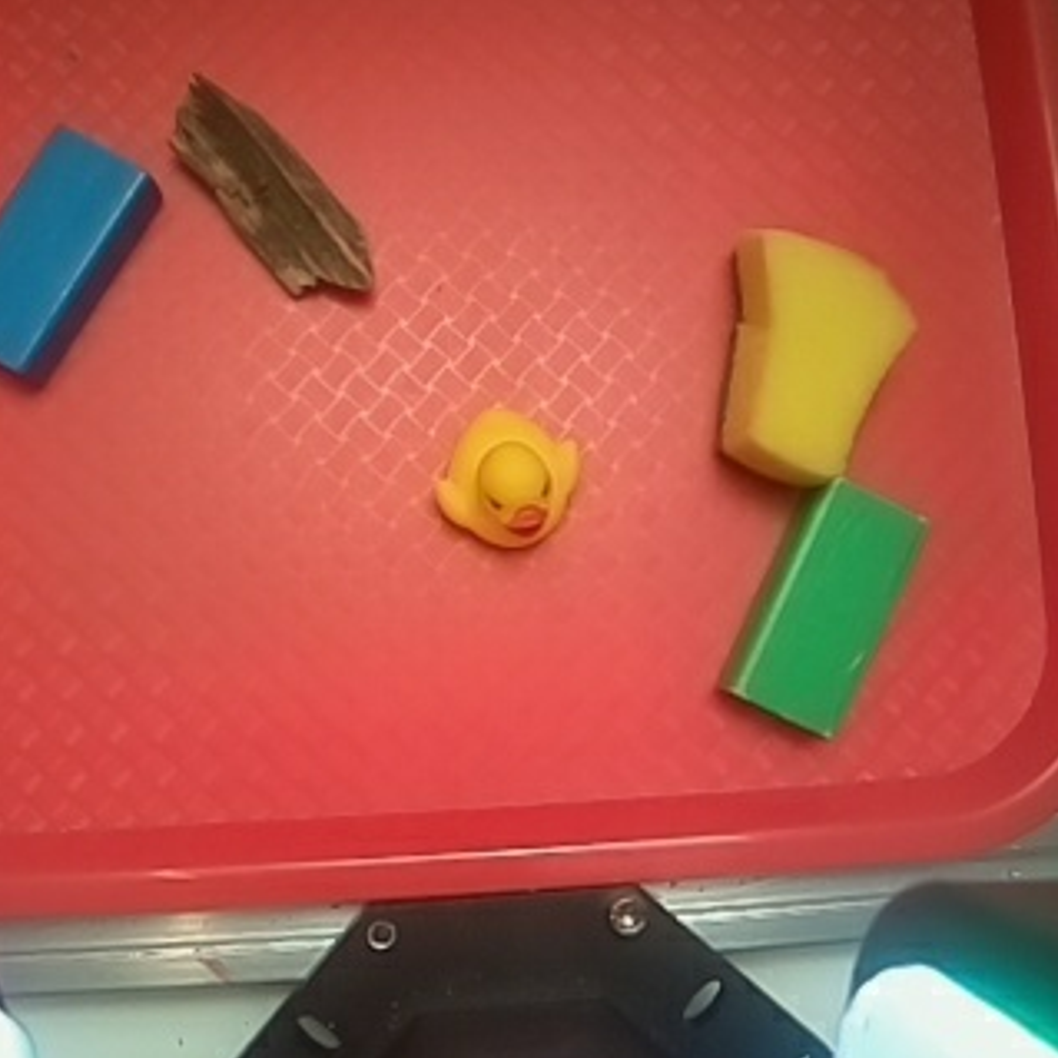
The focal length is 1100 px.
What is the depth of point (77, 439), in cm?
28.6
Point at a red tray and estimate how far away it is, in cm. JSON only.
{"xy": [326, 850], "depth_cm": 26.8}
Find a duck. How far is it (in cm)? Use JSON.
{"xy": [512, 482], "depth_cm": 27.2}
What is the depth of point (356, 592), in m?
0.28
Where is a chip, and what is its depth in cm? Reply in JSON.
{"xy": [276, 190], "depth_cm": 28.3}
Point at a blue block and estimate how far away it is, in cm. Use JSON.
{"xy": [48, 253], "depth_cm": 27.8}
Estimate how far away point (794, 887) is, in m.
0.28
